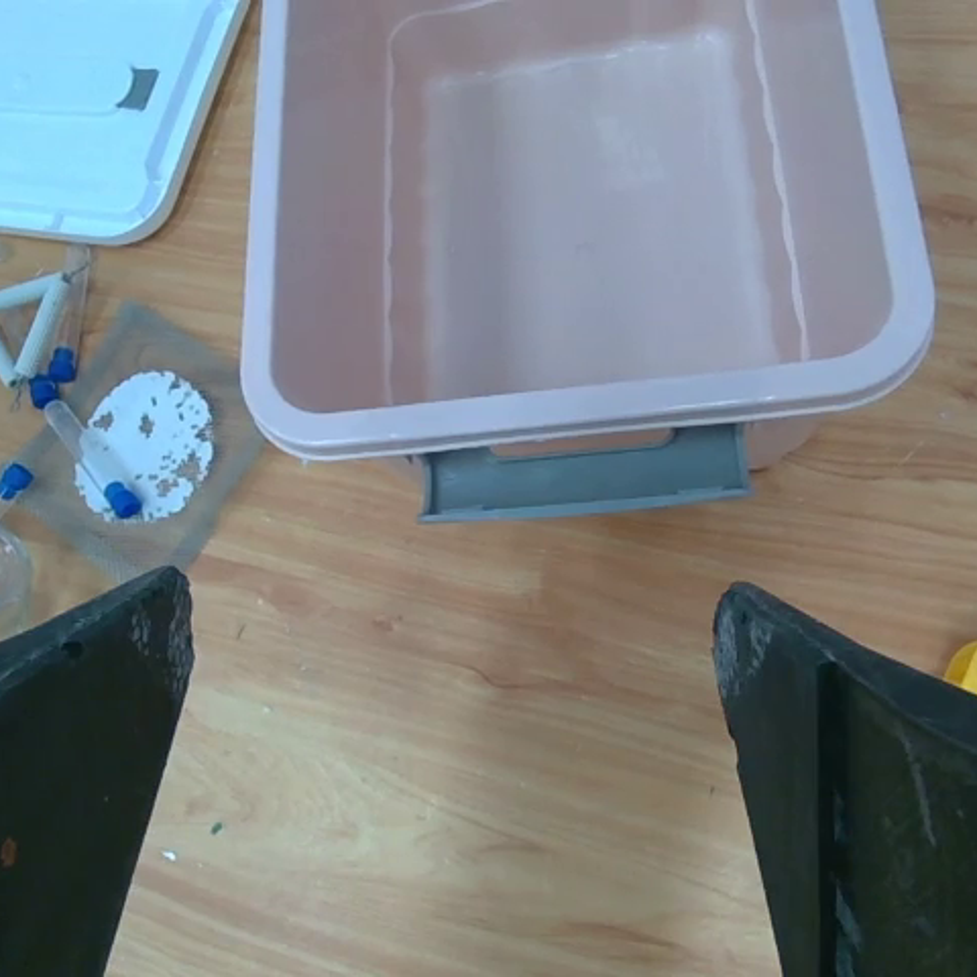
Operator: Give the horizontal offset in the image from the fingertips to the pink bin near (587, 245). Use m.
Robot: right 0.055 m
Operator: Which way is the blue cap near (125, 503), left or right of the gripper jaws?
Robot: left
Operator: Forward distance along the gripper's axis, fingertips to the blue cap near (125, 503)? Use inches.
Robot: ~7.5 in
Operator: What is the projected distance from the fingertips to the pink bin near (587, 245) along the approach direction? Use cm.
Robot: ~28.9 cm
